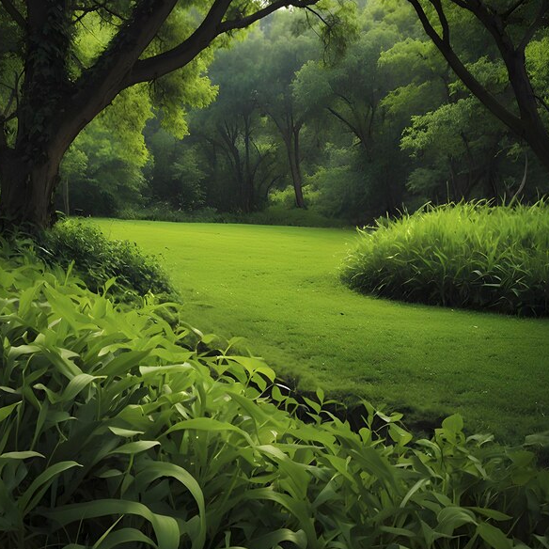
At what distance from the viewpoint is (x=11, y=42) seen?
947 centimetres

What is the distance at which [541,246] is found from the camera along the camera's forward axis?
293 inches

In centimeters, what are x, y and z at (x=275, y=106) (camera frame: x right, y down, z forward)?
(9, -1097, 3589)

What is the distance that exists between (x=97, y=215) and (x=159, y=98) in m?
27.1

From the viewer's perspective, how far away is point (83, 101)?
20.2ft

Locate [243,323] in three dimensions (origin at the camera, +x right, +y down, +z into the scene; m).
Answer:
(-0.31, 0.51, 5.63)

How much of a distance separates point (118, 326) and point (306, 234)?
685 inches

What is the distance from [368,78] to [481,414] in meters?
28.5

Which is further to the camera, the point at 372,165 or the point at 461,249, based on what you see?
the point at 372,165

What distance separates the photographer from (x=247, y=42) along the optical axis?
37.5 m

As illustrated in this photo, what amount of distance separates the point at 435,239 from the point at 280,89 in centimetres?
2931

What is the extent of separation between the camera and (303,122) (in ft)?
117

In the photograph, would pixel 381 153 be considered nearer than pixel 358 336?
No

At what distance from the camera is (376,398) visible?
3.90m

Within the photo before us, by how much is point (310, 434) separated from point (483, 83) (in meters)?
17.0

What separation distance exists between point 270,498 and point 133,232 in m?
14.6

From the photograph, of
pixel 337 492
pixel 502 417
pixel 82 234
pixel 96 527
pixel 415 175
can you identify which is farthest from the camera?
pixel 415 175

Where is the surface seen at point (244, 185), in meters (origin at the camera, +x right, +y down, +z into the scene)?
(-2.29, -6.85, 42.24)

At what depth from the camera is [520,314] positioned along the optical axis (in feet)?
21.2

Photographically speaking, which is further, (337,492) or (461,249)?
(461,249)

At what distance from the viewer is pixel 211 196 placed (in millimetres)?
43166

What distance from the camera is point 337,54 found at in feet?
32.2

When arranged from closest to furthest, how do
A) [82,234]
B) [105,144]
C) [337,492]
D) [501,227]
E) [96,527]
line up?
[96,527] < [337,492] < [82,234] < [501,227] < [105,144]
